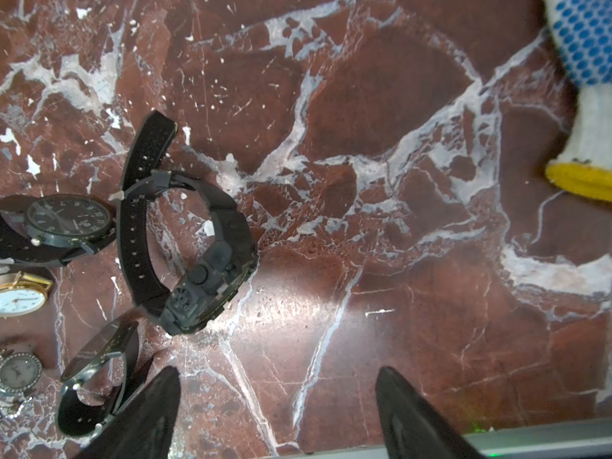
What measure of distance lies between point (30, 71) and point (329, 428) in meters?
0.288

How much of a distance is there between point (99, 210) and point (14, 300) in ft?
0.274

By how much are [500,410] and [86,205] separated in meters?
0.276

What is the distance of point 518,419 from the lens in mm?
173

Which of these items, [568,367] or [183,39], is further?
[568,367]

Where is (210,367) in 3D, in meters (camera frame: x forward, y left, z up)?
(0.170, 0.065, -0.088)

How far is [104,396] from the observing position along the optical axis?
0.569 feet

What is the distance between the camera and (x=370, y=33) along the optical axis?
0.470 feet

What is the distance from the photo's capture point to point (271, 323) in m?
0.165

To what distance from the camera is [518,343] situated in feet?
0.547

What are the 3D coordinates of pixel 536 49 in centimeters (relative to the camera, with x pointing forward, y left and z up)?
(14.5, -11.4, 8.4)

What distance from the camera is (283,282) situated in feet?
0.530

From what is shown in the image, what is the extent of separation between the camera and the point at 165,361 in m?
0.169

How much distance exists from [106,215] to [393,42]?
18.6cm

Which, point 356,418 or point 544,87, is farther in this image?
point 356,418

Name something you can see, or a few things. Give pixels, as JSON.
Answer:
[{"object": "chunky black watch", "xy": [194, 290]}]

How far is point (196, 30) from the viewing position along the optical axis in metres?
0.141
